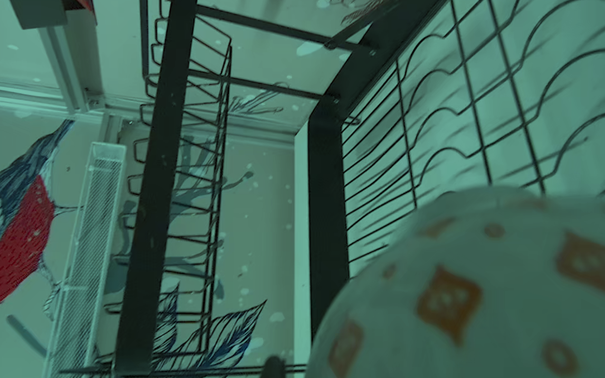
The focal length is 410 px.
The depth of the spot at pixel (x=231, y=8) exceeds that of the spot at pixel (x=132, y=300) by 13.4 inches.
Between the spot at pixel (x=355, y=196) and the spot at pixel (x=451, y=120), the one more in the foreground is the spot at pixel (x=451, y=120).
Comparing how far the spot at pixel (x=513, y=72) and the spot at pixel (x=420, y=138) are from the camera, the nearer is the spot at pixel (x=513, y=72).
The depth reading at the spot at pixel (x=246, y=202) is 32.7 inches.
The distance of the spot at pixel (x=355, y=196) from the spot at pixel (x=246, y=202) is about 15.2 inches.
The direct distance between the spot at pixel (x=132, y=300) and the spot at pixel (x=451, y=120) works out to 10.2 inches.
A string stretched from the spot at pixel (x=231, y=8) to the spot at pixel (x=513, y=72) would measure 16.4 inches.
